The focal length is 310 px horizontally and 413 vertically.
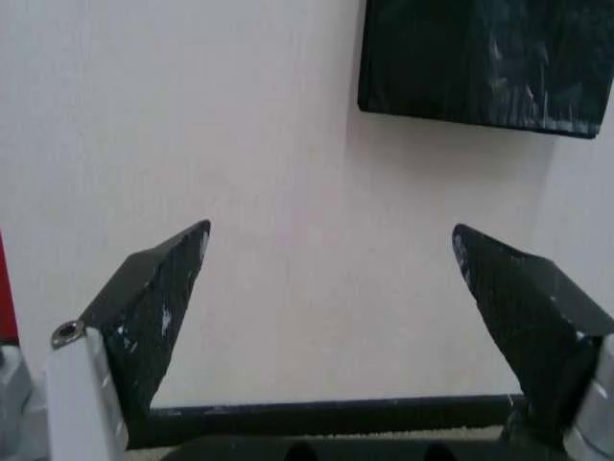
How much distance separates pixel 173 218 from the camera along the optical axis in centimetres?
38.6

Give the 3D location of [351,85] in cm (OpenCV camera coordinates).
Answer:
(5.6, -13.2, 37.5)

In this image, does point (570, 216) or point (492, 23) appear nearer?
point (492, 23)

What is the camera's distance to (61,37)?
12.28 inches

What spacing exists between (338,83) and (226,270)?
229mm

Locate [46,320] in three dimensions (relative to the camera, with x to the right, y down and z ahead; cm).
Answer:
(-33.0, 8.4, 39.5)

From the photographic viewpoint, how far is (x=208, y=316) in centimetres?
43.3

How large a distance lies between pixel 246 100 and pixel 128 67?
12.5cm

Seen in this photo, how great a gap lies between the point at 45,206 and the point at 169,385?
23.7 centimetres

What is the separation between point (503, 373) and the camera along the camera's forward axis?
561 mm

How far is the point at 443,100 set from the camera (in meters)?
0.354

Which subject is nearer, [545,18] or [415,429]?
[545,18]

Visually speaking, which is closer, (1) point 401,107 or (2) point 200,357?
(1) point 401,107

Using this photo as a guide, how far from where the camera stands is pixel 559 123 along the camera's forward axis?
384 millimetres

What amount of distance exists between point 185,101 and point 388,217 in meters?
0.280

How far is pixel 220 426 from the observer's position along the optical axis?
1.571 feet

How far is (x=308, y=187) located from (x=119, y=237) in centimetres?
23.9

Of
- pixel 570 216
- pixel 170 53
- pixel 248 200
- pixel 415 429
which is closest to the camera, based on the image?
pixel 170 53

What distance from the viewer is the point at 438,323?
49.8cm

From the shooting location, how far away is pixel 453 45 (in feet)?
1.115

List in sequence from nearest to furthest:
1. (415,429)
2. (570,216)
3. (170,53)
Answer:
(170,53), (570,216), (415,429)

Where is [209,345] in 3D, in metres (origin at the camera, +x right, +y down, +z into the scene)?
(-0.137, 0.121, 0.446)

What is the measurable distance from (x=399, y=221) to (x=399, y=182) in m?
0.042
